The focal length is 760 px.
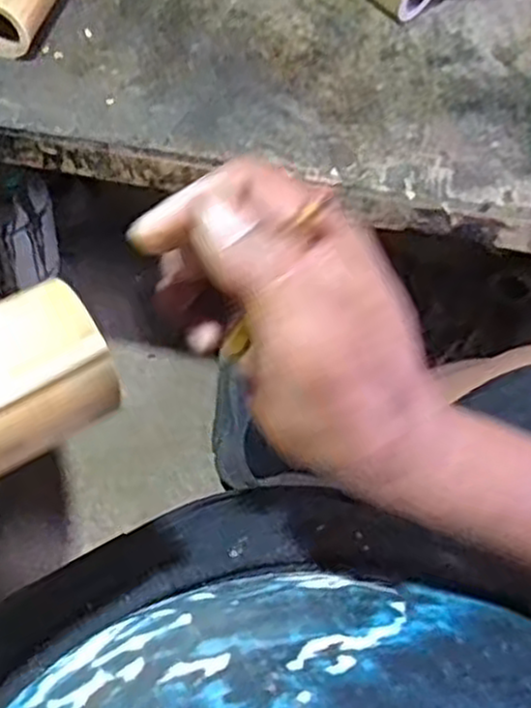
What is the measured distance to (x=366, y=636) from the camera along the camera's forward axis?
28.7cm

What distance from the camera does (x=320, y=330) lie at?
0.243 meters

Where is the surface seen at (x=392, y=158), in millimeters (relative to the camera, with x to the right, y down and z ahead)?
(97, -160, 676)

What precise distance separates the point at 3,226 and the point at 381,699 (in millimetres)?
860

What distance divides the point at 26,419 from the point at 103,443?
0.787m

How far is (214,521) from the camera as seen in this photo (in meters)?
0.413

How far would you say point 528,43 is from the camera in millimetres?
785

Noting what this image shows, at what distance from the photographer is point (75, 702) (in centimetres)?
26.9

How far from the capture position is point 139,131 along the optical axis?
639mm

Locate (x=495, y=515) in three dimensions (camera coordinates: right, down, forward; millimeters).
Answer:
(80, 59, 294)

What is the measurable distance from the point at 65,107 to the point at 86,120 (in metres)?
0.023

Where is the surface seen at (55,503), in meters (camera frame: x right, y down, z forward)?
(-0.292, 0.207, 1.005)

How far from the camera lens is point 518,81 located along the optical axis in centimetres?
75.0

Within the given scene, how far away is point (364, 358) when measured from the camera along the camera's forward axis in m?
0.247

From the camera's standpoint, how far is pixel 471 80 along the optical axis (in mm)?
742
